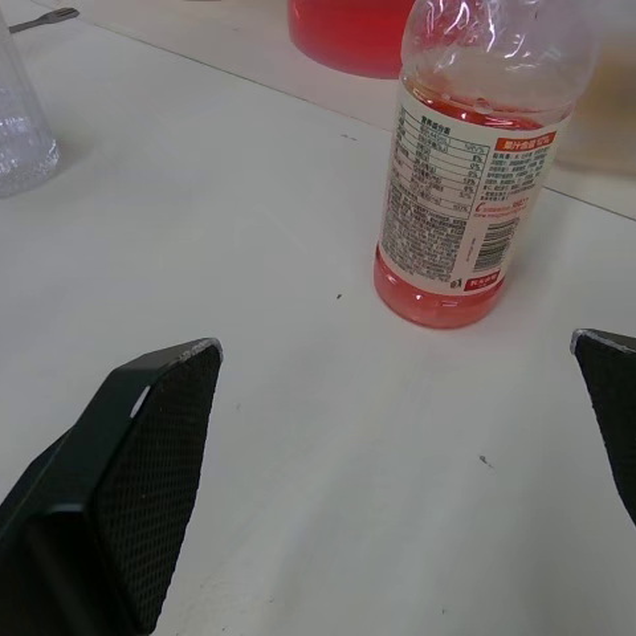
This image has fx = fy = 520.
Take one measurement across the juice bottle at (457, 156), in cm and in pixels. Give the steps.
True size ~ 5.7 cm
Edge pixels: (393, 148), (548, 168)
Apparent size = sqrt((548 - 393)**2 + (168 - 148)**2) = 156 px
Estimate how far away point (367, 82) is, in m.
0.393
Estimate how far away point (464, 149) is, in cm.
17.7
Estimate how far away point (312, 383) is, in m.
0.222
